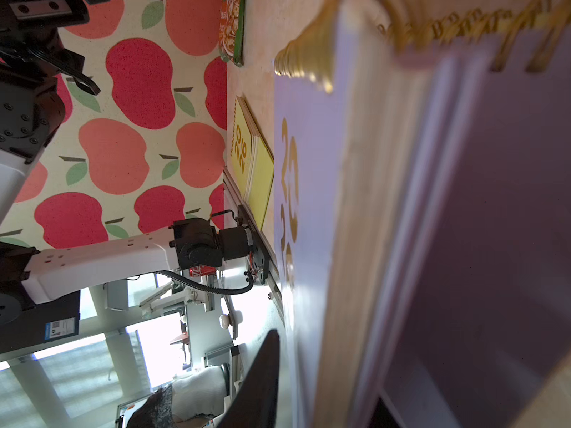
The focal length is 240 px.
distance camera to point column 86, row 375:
113.6 in
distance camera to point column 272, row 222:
15.7 in
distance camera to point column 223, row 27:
18.8 in
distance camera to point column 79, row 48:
20.8 in
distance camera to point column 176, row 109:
25.7 in
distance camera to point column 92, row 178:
25.8 in
